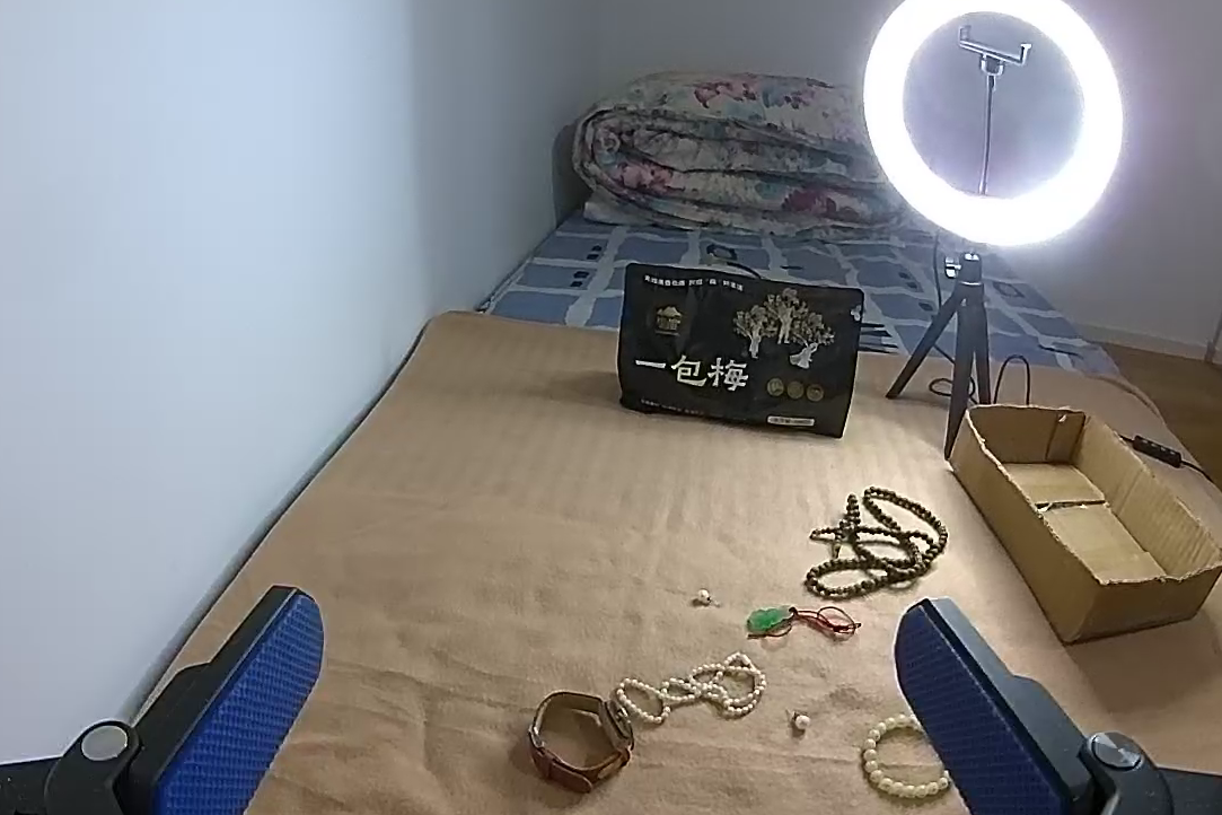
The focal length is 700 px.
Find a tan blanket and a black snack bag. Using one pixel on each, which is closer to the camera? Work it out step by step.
Tan blanket: at (508, 535), depth: about 53.7 cm
Black snack bag: at (709, 342), depth: about 68.0 cm
Comparison: 53.7 < 68.0
Closer to the camera: tan blanket
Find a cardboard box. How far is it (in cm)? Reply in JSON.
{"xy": [1091, 525], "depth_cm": 52.7}
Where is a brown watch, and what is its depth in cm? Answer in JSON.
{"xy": [608, 713], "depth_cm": 38.3}
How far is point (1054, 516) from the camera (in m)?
0.540
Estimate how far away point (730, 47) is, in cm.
164.1
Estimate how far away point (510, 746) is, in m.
0.370
